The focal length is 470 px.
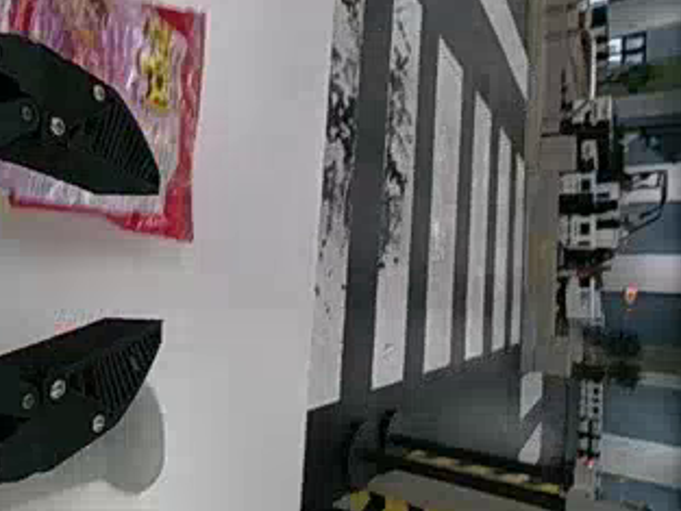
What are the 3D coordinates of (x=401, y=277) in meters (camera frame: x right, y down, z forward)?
(0.340, 0.124, 2.717)

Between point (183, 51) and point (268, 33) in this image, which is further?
point (268, 33)

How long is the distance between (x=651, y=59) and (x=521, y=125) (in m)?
9.007

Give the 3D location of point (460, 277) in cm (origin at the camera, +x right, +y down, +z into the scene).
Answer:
(91.8, 16.8, 371.6)

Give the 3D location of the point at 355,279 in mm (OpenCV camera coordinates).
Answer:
(67, 113, 2246)

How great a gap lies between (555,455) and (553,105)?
6.877 metres

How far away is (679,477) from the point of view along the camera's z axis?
11516mm

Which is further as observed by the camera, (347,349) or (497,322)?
(497,322)

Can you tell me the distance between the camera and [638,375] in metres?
12.205

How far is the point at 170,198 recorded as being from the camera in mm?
337

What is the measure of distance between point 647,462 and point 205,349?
47.895 ft

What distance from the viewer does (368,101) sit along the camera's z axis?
2.336 meters

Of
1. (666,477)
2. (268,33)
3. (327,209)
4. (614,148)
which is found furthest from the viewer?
(666,477)

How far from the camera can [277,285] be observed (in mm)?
499

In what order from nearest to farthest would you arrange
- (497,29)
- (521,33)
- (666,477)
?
(497,29) → (521,33) → (666,477)

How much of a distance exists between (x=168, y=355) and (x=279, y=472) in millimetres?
215

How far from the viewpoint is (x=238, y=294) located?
17.55 inches

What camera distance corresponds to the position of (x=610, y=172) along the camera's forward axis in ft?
29.440

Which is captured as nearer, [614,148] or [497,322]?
[497,322]

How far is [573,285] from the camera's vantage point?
832.7 cm

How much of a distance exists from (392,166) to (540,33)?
490.2 cm

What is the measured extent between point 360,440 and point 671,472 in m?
12.903

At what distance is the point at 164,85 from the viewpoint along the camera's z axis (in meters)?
0.313
